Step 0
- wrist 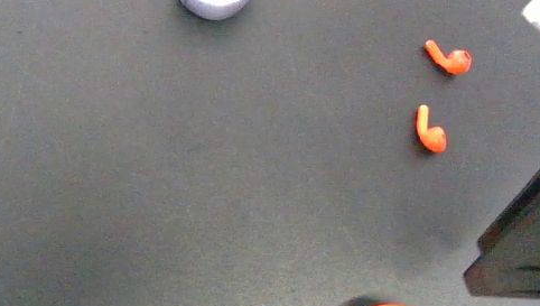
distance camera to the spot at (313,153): 29 centimeters
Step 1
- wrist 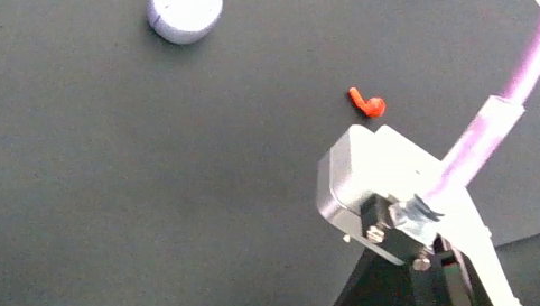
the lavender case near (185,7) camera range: 33 centimeters
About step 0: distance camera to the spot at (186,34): 30 centimeters
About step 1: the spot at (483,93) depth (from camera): 53 centimeters
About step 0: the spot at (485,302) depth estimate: 28 centimeters
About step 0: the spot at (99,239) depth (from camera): 23 centimeters
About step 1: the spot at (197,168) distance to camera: 30 centimeters
